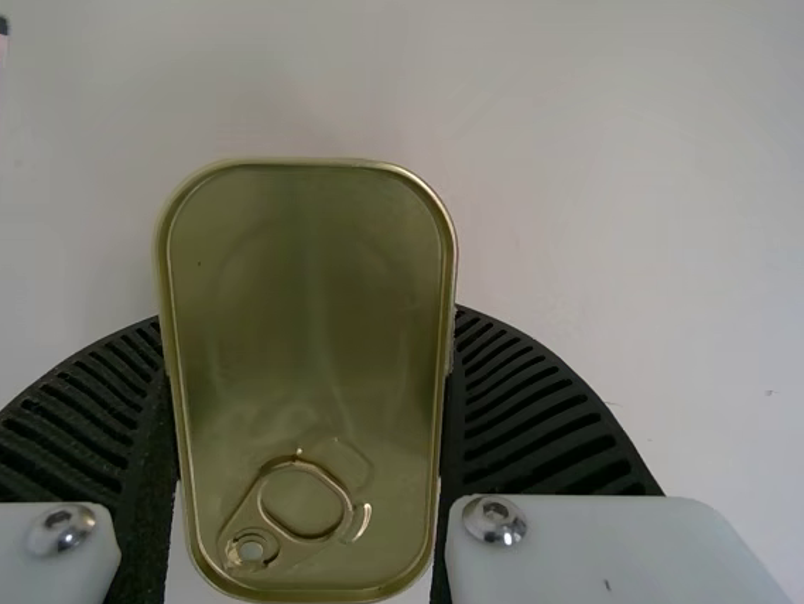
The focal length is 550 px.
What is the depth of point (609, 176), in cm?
17.7
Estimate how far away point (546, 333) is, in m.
0.188
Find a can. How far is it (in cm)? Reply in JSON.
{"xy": [310, 374], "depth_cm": 10.8}
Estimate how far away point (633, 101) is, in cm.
17.3
